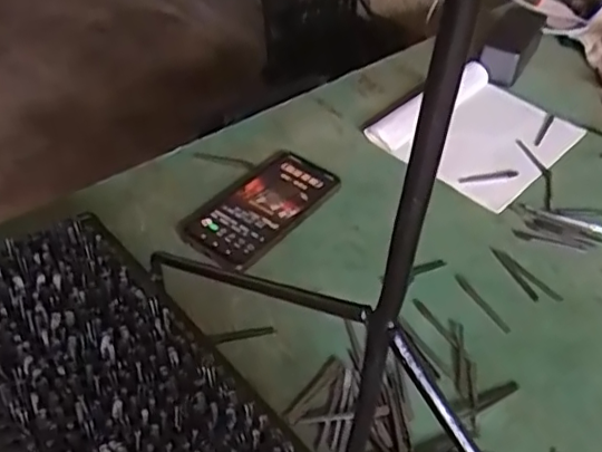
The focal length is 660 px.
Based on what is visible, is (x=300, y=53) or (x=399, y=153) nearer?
(x=399, y=153)

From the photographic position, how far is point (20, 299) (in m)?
0.463

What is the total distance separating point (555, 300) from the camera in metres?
0.583

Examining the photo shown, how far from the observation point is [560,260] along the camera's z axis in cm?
62.1

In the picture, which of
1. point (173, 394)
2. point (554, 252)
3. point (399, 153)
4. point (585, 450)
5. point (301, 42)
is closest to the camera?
point (173, 394)

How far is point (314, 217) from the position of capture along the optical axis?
2.094 feet

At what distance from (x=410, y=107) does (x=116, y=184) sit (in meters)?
0.337

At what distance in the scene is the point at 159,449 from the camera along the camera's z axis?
1.247ft

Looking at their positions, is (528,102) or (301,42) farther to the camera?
(301,42)

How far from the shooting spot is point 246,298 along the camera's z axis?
21.67 inches

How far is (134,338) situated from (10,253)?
0.418ft

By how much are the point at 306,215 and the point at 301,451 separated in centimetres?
28.6

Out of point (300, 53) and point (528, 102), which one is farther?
point (300, 53)

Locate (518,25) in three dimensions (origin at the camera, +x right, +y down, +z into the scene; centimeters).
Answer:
(28.0, -25.8, 83.8)

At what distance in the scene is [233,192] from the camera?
0.657 metres

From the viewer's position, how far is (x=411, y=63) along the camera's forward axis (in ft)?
2.722

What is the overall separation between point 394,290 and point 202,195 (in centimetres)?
41.6

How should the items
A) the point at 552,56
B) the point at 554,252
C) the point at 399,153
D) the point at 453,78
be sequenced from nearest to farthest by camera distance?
1. the point at 453,78
2. the point at 554,252
3. the point at 399,153
4. the point at 552,56

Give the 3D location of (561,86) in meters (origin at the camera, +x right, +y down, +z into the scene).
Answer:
(0.339, -0.182, 0.849)

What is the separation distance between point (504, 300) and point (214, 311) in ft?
0.835

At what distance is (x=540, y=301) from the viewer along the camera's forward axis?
1.909 feet

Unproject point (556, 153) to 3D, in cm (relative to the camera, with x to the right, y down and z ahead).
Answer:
(29.0, -8.2, 74.1)

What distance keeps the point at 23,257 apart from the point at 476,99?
539mm
